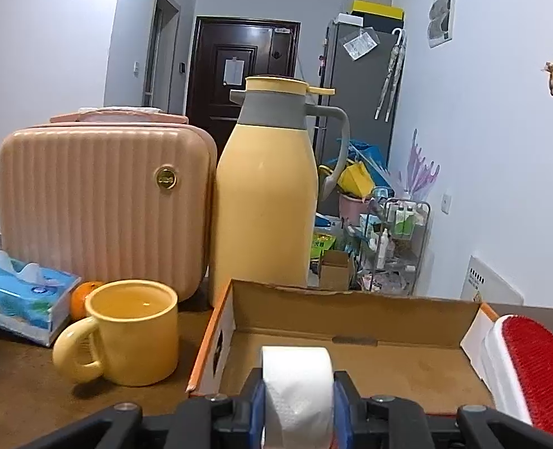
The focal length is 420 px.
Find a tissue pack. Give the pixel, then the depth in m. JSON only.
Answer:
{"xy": [15, 296], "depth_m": 0.401}

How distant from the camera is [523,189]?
1.239m

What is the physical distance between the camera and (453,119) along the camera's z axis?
6.180 feet

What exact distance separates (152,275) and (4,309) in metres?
0.198

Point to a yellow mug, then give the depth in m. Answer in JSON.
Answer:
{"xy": [130, 332], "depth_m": 0.360}

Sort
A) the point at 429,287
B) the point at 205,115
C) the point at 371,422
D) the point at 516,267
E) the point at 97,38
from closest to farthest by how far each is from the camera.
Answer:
the point at 371,422 < the point at 516,267 < the point at 429,287 < the point at 97,38 < the point at 205,115

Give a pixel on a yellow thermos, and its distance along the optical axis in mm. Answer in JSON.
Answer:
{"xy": [267, 189], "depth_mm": 508}

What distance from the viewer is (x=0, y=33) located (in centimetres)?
233.9

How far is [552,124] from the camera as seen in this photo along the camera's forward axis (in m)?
1.083

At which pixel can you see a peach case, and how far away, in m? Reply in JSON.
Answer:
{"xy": [102, 206], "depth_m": 0.498}

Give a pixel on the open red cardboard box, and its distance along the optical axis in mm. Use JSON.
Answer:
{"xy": [359, 351], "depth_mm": 483}

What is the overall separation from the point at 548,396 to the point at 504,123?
1499 millimetres

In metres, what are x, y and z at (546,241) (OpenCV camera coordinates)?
(0.812, 0.029, 1.079)

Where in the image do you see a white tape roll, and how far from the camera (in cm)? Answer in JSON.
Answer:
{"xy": [298, 396], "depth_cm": 12.8}

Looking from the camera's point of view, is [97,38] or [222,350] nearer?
[222,350]

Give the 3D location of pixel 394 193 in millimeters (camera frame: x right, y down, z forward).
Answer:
(691, -190, 2394)

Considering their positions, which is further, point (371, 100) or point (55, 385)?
point (371, 100)

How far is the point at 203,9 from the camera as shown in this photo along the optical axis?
433.8 cm

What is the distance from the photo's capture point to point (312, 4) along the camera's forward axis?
14.074ft

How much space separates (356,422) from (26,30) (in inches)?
127.17

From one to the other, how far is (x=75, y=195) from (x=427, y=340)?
1.611 ft

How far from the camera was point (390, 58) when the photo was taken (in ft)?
9.407

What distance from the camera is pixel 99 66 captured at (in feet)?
8.014
